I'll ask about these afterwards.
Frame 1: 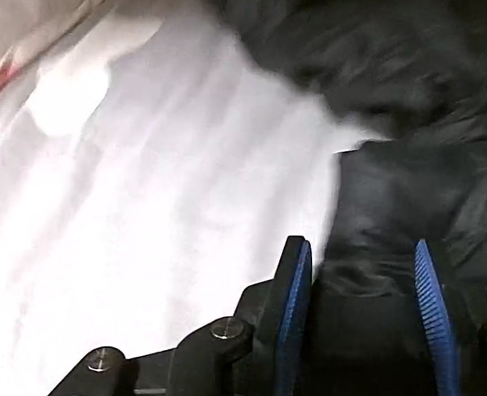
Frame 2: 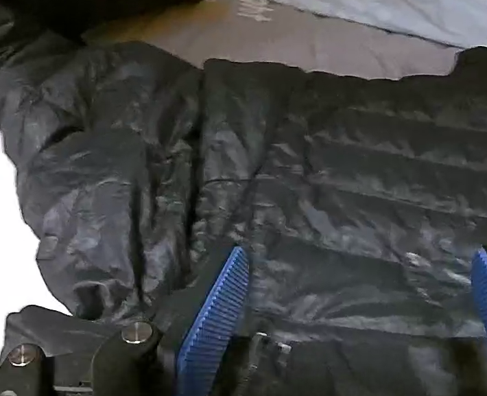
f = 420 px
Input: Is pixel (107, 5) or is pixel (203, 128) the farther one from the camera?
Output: It would be pixel (107, 5).
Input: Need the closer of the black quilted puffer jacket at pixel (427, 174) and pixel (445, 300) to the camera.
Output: That would be pixel (445, 300).
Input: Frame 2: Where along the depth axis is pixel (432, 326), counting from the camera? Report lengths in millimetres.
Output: The camera is 170mm from pixel (432, 326).
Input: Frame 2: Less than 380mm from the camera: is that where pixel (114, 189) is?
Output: yes
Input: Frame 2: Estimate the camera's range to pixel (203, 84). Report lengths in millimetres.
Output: About 259mm.
